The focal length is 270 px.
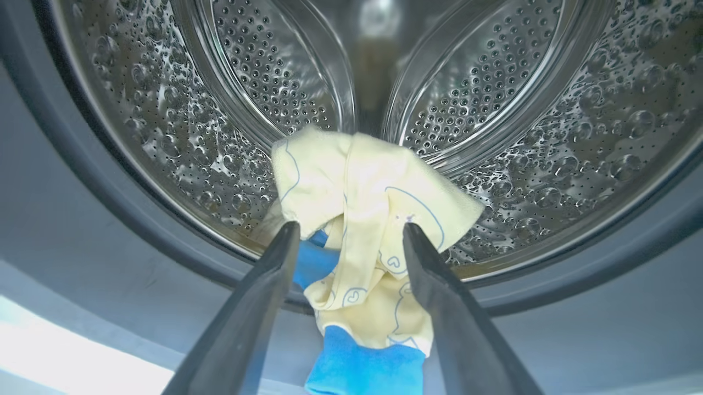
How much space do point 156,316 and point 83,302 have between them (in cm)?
3.9

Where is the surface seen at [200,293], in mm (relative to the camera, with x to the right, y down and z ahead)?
(-105, 72, 186)

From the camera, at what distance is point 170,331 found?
15.7 cm

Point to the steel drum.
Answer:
(522,164)

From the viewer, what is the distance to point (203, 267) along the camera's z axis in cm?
20.0

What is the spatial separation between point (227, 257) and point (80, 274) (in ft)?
0.280

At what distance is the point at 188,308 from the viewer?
6.84 inches

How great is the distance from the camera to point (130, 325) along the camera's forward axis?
0.144 m

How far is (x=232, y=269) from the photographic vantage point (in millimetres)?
202

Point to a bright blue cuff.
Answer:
[366,373]

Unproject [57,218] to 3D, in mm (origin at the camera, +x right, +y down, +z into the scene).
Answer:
(-155, 15, 134)

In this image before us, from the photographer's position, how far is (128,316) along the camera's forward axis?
14.6cm

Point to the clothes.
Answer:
(362, 202)

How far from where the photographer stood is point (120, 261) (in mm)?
160

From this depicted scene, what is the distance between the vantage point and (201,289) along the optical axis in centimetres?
18.8
